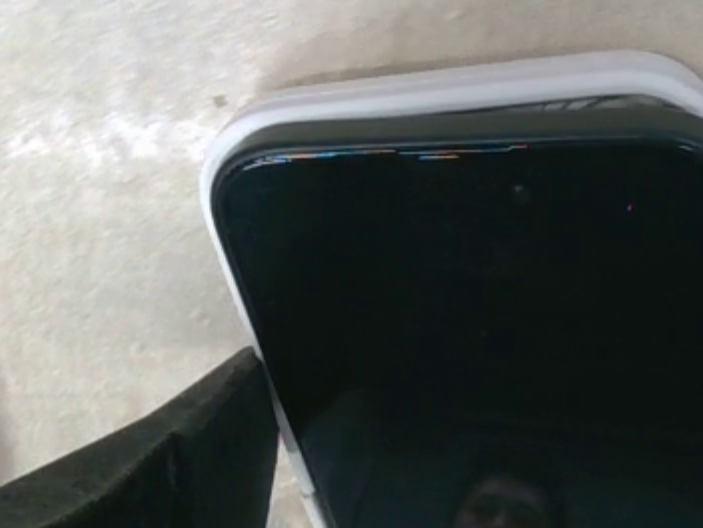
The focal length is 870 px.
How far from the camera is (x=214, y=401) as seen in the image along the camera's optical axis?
12.1 centimetres

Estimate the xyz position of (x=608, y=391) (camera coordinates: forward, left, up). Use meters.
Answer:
(0.119, -0.036, -0.018)

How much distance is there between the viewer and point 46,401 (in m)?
0.180

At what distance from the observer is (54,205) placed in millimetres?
154

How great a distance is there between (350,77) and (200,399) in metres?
0.050

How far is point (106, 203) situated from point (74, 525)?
0.078 metres

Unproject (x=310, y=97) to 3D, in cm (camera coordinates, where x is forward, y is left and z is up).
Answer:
(12.7, 0.5, 2.4)

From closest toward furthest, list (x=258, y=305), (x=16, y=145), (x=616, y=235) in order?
(x=616, y=235) < (x=258, y=305) < (x=16, y=145)

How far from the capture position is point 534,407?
0.409 ft

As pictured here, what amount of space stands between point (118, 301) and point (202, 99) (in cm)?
4.4

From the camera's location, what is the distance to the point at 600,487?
0.130 m

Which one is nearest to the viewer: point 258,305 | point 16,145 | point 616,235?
point 616,235

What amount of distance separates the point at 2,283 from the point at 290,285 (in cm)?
6.7

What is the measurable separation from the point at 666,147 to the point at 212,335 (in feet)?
0.306

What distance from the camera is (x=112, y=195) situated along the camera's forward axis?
15.1cm

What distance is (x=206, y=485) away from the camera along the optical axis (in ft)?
0.364

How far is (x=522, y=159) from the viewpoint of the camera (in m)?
0.103

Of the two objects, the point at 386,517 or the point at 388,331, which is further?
the point at 386,517

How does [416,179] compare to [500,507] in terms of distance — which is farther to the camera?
[500,507]

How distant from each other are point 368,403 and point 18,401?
3.24 inches

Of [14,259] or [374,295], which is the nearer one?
[374,295]

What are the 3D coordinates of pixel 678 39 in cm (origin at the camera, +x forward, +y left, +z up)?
(11.6, -4.6, 3.2)

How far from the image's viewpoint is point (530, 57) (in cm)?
12.2
